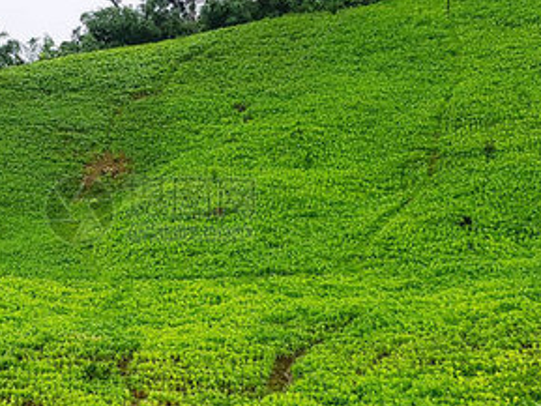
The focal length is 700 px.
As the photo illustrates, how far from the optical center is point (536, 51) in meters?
54.7

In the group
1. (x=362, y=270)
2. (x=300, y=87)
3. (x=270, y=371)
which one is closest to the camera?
(x=270, y=371)

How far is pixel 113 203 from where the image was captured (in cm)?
3983

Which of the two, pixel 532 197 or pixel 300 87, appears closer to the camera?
pixel 532 197

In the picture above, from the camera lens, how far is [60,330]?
21.6 meters

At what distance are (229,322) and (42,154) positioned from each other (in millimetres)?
27388

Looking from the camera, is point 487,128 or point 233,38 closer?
point 487,128

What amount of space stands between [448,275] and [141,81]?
36554 mm

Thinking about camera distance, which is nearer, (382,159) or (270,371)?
(270,371)

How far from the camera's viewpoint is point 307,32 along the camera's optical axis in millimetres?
65405

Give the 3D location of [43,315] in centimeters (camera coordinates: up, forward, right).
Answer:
(-394, 2333, -798)

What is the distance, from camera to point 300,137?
4445 centimetres

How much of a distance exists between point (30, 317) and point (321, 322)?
31.9 ft

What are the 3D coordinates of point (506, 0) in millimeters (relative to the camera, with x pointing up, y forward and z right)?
(18409, 68345, 20788)

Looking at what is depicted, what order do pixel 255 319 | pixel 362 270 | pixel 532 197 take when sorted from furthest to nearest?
pixel 532 197 > pixel 362 270 > pixel 255 319

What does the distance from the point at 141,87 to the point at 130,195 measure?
18802 millimetres

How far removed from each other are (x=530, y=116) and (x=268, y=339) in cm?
2820

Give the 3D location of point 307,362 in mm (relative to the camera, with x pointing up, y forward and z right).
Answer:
(-4381, 19514, 901)

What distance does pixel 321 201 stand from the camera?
118 feet

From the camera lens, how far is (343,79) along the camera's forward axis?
54568 millimetres

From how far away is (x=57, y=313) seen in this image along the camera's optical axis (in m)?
23.9

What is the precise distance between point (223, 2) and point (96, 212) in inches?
1713

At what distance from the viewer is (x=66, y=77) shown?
57.1 m
